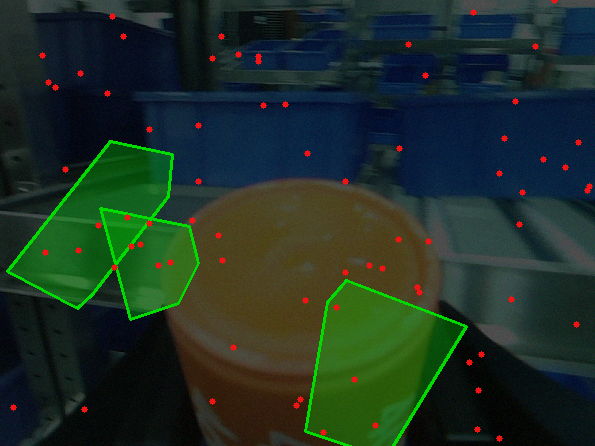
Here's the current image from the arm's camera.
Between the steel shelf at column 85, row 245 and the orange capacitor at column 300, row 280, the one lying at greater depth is the steel shelf.
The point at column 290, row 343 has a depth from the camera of seven centimetres.
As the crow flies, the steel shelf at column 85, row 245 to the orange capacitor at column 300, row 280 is forty-nine centimetres.
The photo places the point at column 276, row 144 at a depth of seventy-one centimetres.
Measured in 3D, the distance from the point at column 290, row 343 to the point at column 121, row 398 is three centimetres.
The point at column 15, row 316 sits seventy-five centimetres from the camera.
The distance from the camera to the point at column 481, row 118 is seventy-three centimetres.
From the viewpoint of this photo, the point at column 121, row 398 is eight centimetres away.
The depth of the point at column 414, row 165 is seventy-nine centimetres.
